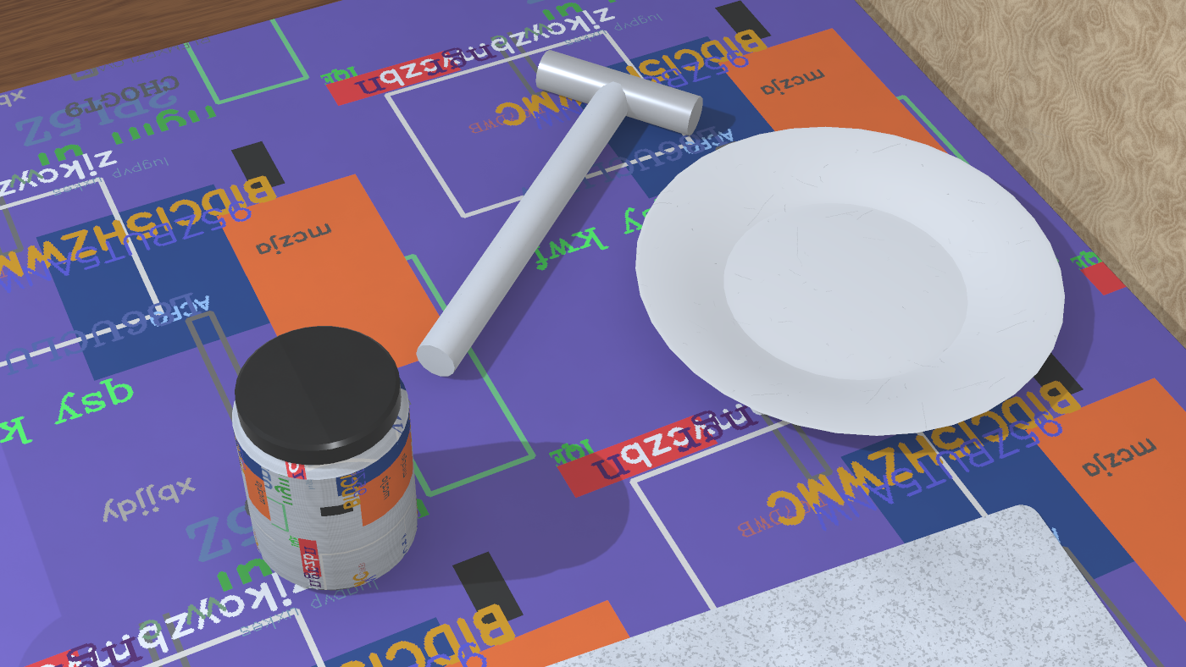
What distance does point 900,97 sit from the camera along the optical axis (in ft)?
3.97

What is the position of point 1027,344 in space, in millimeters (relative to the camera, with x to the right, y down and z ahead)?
(254, 6, 1039)

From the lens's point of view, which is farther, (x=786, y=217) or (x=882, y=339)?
(x=786, y=217)

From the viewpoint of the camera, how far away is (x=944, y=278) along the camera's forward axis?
1091 mm

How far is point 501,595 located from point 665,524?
0.10 meters

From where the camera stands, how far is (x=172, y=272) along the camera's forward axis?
1.08 m

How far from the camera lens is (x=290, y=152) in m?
1.16

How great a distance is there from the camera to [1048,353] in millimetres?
1029

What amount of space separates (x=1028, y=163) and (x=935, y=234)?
0.13m

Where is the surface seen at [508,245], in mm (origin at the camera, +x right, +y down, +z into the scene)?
(-51, -53, 1069)

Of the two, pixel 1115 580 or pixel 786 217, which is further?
pixel 786 217

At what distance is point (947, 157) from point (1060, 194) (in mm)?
96

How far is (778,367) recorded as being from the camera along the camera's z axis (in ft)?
3.39

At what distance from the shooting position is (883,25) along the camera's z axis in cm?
131.9

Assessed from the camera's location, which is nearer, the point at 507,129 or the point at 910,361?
the point at 910,361

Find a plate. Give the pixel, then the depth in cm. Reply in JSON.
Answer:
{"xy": [850, 281], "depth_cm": 108.6}

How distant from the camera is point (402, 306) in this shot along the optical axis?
3.503 feet

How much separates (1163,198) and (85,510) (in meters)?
0.66
